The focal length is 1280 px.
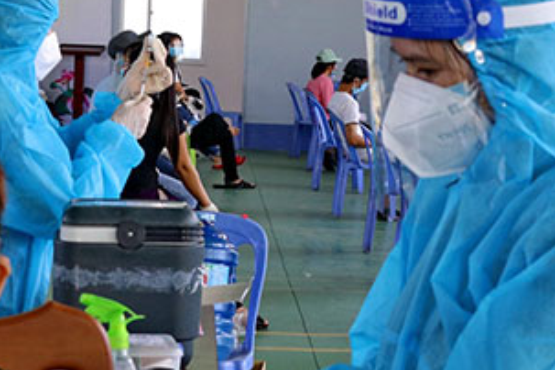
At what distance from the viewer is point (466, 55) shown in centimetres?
133

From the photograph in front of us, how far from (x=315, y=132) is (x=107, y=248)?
8.03 metres

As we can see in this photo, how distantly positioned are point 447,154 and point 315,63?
414 inches

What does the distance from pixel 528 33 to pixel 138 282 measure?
986 mm

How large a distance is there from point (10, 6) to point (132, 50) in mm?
2073

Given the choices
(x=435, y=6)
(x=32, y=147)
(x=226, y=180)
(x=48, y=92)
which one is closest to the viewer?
(x=435, y=6)

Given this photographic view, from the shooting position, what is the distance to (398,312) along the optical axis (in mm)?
1432

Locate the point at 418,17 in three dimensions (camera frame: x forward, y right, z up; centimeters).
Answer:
(134, 15, 18)

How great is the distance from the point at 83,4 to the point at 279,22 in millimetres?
1904

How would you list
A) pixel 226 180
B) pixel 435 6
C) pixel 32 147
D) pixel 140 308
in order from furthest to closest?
pixel 226 180
pixel 32 147
pixel 140 308
pixel 435 6

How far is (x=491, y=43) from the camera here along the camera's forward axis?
1.31 meters

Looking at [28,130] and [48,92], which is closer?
[28,130]

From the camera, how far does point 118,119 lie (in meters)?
3.21

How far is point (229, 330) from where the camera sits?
312 centimetres

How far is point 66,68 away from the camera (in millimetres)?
12259

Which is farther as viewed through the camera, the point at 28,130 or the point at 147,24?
the point at 147,24

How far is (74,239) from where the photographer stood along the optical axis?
209cm

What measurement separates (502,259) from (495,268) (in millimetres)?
13

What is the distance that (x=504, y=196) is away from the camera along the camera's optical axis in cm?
132

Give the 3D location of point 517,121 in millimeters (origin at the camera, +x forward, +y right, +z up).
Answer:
(1308, 246, 65)

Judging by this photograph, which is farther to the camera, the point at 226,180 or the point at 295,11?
the point at 295,11

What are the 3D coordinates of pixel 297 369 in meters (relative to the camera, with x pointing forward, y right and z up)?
(4.52, 0.07, -0.65)

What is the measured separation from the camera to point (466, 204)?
4.46ft
